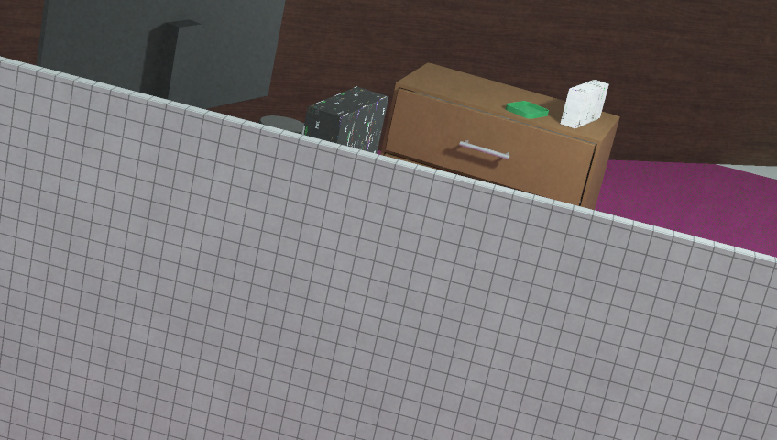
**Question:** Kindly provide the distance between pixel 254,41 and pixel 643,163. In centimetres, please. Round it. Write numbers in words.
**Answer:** Four hundred thirty-five centimetres

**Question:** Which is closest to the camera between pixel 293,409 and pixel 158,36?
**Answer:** Pixel 293,409

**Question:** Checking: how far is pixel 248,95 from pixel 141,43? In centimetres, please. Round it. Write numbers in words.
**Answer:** Thirty-two centimetres

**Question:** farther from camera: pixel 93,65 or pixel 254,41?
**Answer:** Pixel 254,41

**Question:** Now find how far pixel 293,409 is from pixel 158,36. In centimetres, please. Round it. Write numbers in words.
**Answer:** Sixty-three centimetres

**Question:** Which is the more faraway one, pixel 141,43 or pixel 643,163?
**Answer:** Pixel 643,163

